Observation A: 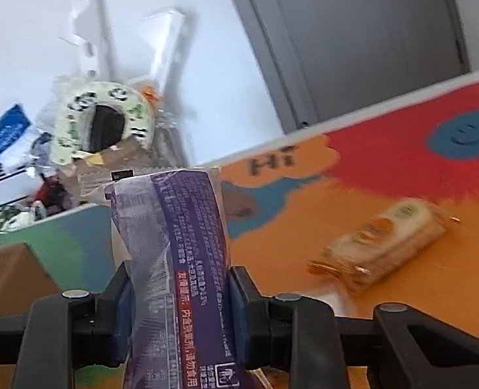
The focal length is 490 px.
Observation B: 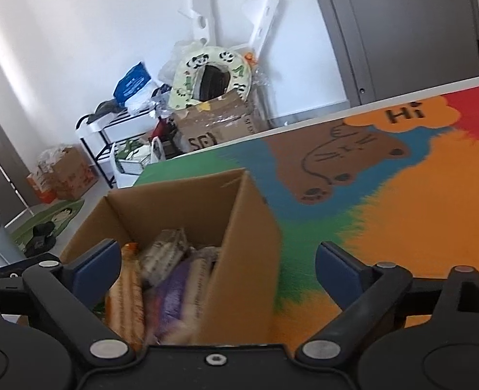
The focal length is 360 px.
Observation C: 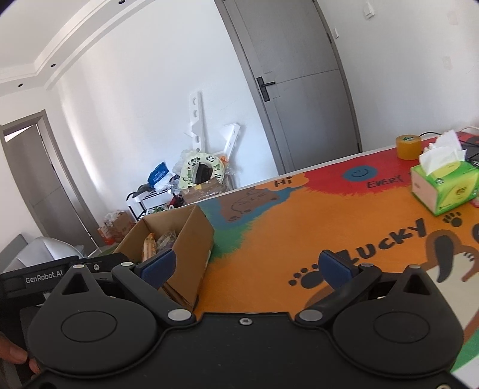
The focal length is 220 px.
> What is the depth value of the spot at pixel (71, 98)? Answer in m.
1.882 m
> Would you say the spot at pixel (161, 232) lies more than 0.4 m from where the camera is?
Yes
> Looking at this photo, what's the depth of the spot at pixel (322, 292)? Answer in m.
0.275 m
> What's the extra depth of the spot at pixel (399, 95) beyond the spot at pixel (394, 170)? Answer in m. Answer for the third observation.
0.467 m
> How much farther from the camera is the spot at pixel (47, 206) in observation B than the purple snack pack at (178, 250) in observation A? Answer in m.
2.378 m
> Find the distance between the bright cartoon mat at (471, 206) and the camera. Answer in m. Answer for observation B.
0.289 m
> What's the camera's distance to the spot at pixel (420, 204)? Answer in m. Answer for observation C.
0.332 m
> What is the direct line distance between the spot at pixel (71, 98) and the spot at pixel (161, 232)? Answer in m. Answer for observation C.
2.685 m
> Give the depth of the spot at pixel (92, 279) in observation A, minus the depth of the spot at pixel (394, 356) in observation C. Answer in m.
0.425 m
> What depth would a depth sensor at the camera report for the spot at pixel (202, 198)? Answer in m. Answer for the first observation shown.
0.152 m
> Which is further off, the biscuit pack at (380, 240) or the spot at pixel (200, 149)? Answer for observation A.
The spot at pixel (200, 149)
